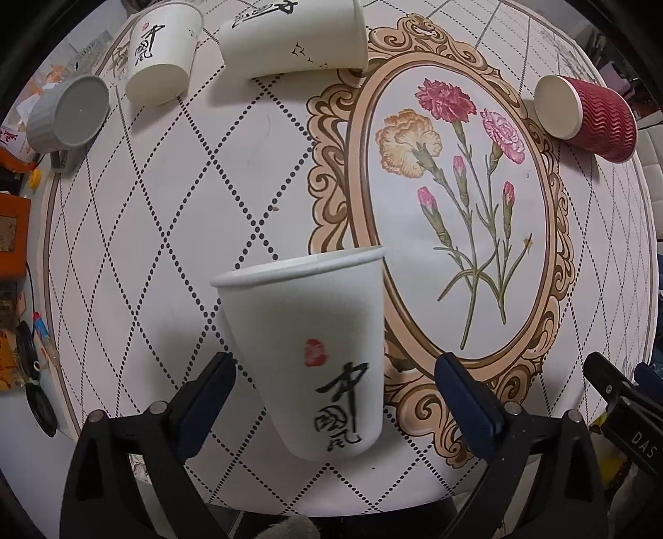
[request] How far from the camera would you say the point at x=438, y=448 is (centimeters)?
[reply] Estimated at 15 centimeters.
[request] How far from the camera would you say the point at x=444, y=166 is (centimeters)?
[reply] Estimated at 14 centimeters.
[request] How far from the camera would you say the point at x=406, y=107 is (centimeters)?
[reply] Estimated at 14 centimeters.
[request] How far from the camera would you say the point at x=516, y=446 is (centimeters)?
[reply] Estimated at 5 centimeters.
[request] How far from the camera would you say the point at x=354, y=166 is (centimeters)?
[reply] Estimated at 14 centimeters.
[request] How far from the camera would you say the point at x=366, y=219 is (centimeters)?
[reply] Estimated at 14 centimeters.
